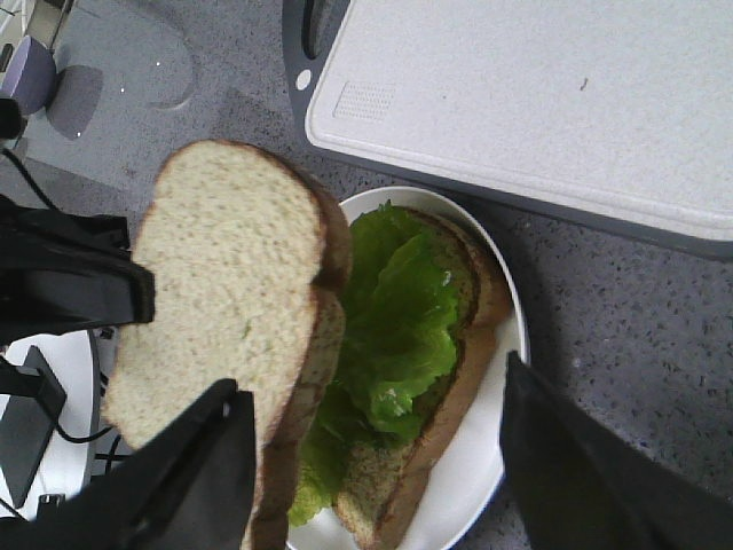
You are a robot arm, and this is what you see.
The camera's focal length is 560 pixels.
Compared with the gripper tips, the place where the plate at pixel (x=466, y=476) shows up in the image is lower.
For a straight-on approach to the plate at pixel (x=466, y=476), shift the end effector 3.9 centimetres to the right and 9.4 centimetres down.
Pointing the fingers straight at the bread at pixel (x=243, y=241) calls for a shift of 4.6 centimetres to the left and 0.8 centimetres up.
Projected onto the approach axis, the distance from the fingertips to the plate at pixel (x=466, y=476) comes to 9.1 centimetres.
